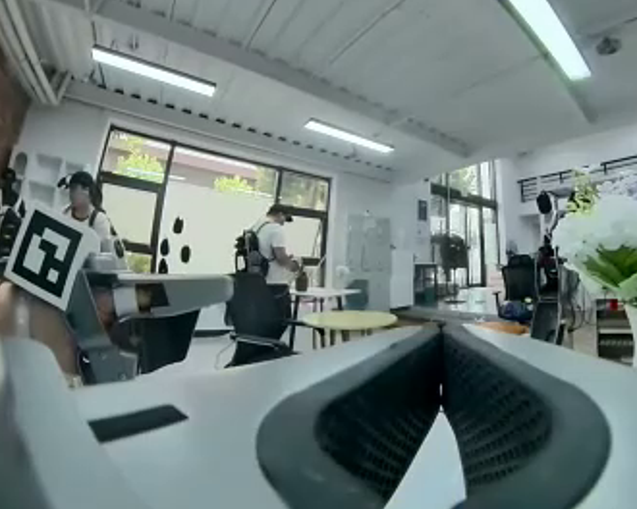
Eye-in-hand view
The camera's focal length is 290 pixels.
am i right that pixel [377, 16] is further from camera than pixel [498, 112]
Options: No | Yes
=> No
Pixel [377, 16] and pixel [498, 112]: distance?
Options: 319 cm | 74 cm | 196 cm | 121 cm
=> 196 cm
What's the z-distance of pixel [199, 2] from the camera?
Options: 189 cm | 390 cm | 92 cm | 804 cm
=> 189 cm
